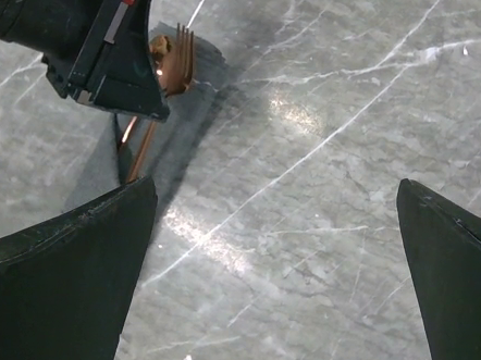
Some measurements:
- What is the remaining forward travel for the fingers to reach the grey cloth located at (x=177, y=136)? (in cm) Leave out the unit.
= 18.5
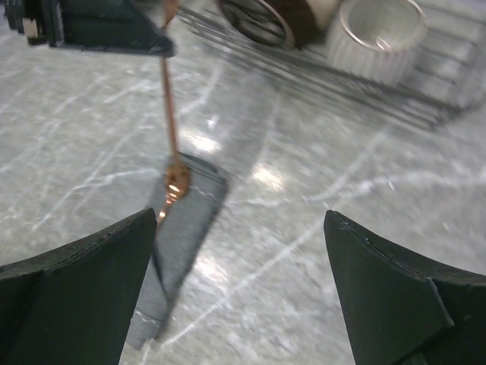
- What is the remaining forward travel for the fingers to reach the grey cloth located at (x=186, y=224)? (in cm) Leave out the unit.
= 13.4
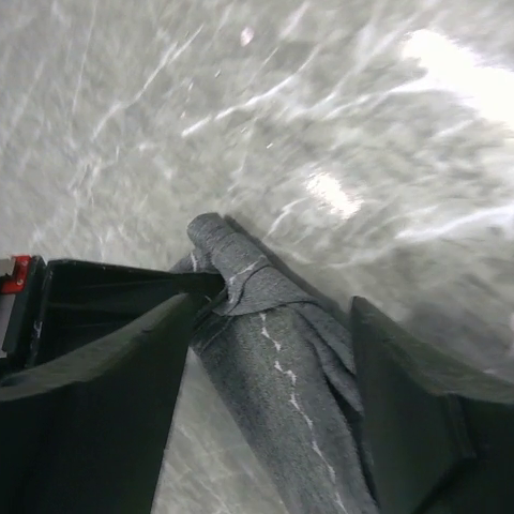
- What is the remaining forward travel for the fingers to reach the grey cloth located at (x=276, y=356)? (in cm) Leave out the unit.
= 0.7
